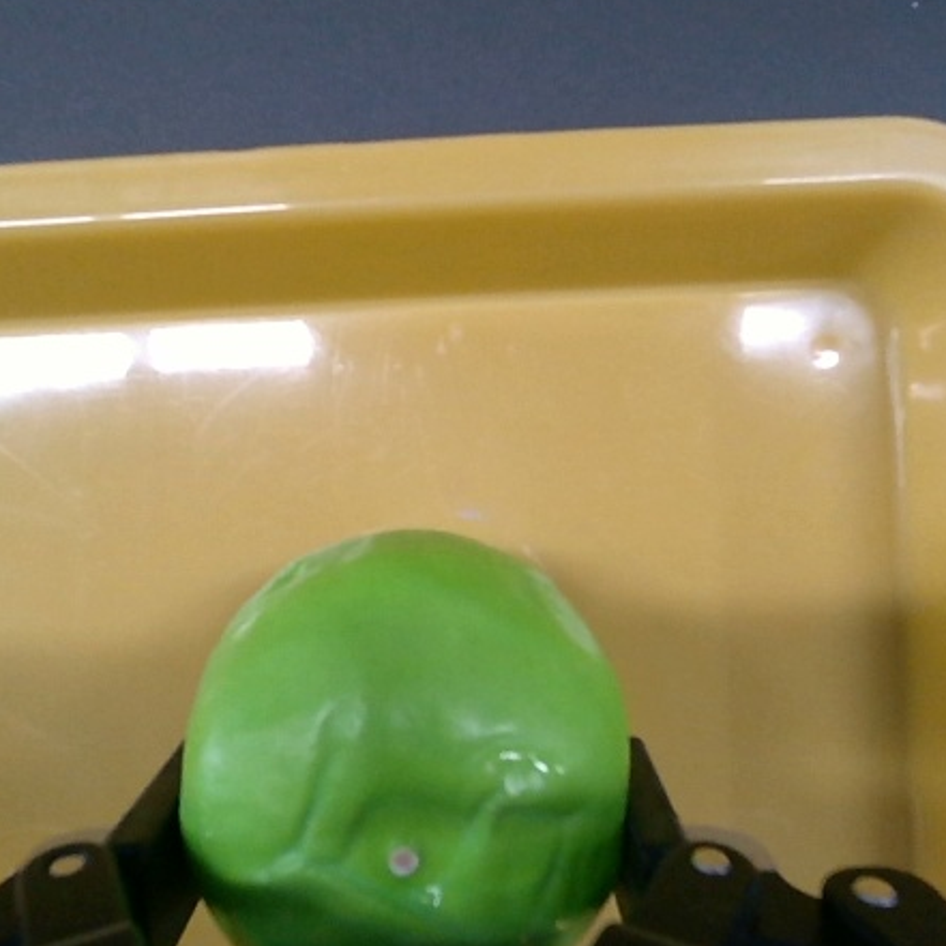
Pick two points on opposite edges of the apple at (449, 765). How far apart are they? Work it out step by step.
True size: about 6.8 cm
Edges: (183, 765), (629, 765)
Apparent size = 629 - 183 = 446 px
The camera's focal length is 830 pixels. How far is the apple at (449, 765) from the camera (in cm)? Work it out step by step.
Distance = focal length * true size / apparent size = 830 * 6.8 / 446 = 12.7 cm
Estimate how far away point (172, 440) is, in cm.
18.7
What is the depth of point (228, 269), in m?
0.175
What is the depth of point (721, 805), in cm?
18.3
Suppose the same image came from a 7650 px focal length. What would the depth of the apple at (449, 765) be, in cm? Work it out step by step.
Distance = focal length * true size / apparent size = 7650 * 6.8 / 446 = 116.6 cm
